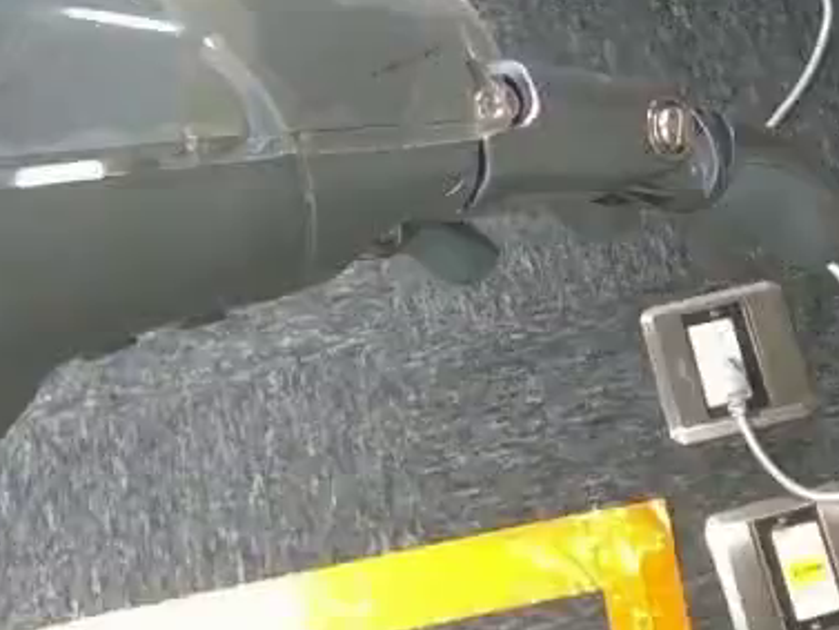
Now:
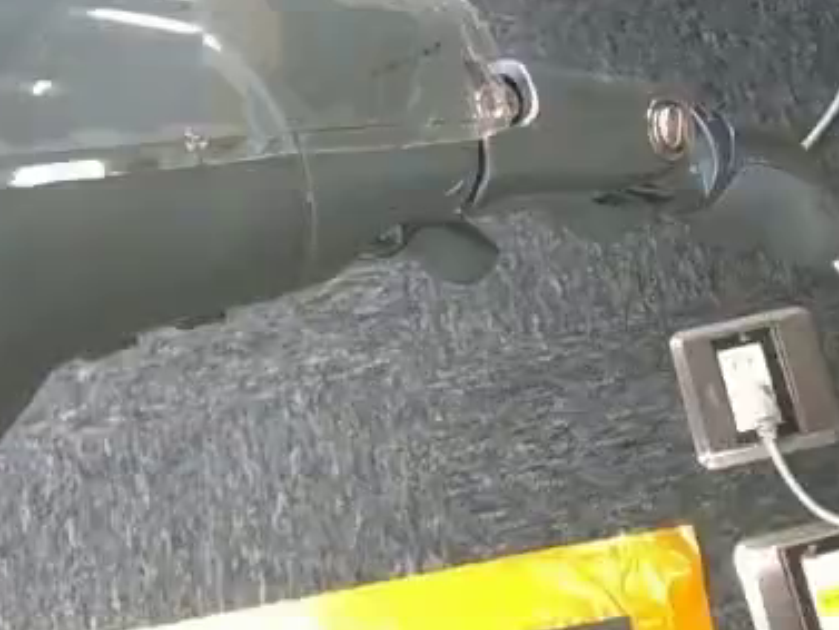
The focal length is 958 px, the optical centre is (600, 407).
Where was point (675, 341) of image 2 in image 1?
[646, 317]
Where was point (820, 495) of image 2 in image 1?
[790, 468]
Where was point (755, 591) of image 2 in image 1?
[726, 563]
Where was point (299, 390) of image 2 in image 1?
[273, 372]
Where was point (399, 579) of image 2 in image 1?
[375, 557]
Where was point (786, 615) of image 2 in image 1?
[757, 587]
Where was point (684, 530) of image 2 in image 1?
[655, 505]
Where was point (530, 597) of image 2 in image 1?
[505, 573]
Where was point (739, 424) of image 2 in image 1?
[710, 399]
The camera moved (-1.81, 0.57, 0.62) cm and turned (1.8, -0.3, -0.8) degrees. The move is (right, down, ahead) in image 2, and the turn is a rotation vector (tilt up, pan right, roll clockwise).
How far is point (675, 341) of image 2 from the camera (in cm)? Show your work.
In image 1: (646, 317)
Lens distortion: small
Without the rotation = (646, 317) rotated by (-1.8, 0.3, 0.8) degrees = (652, 348)
Parallax in x = 652 - 675 = -23 px
Pixels from centre = 652 - 600 = 52 px
Depth = (focal length * move right - pixels from centre * move ahead) / parallax = (958 * (-1.81) - 52 * 0.62) / (-23) = (-1733.98 - 32.24) / (-23) = -1766.22 / (-23) = 76.8 cm
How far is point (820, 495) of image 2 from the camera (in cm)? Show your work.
In image 1: (790, 468)
Lens distortion: small
Without the rotation = (790, 468) rotated by (-1.8, 0.3, 0.8) degrees = (795, 501)
Parallax in x = 795 - 820 = -25 px
Pixels from centre = 795 - 600 = 195 px
Depth = (focal length * move right - pixels from centre * move ahead) / parallax = (958 * (-1.81) - 195 * 0.62) / (-25) = (-1733.98 - 120.9) / (-25) = -1854.88 / (-25) = 74.2 cm
